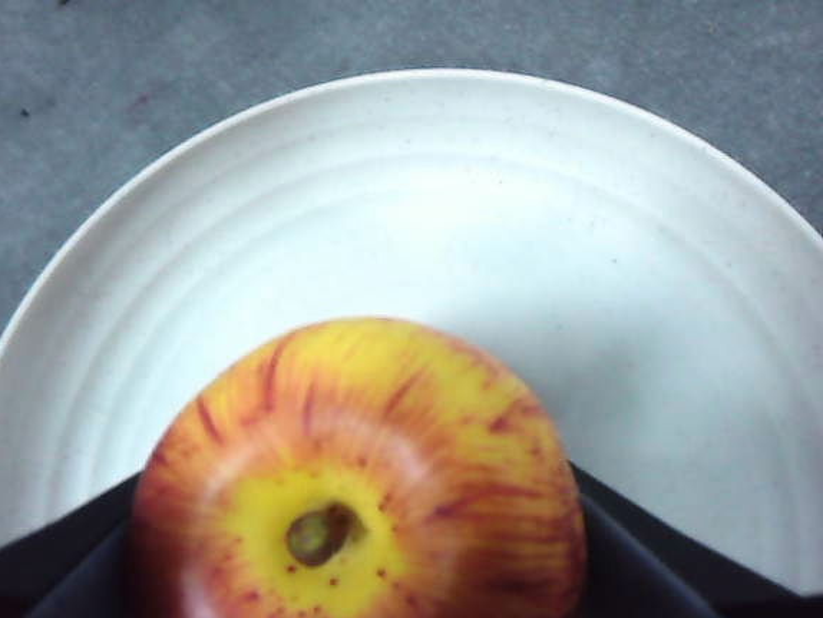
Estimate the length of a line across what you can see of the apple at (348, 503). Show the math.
True size ≈ 6.4 cm
Edges: (135, 503), (578, 503)
Apparent size = 578 − 135 = 443 px
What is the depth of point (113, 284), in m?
0.155
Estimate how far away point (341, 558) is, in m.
0.082
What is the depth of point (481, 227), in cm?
16.9
